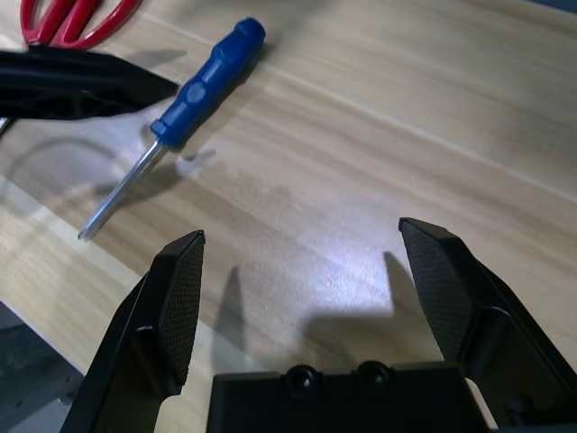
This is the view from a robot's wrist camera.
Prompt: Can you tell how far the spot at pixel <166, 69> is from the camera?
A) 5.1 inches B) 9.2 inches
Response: B

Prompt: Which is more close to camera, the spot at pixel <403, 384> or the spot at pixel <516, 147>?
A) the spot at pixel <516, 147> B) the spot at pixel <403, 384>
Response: B

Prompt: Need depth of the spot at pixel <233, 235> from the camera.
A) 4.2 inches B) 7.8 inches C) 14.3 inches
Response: B

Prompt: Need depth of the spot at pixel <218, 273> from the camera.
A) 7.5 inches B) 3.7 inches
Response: A

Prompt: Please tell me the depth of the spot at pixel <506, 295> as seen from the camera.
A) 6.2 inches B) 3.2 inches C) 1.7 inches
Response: B

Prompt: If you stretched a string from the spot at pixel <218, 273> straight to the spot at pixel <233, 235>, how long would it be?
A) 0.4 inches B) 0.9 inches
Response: B

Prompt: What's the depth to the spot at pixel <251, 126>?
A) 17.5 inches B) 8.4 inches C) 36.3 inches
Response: B

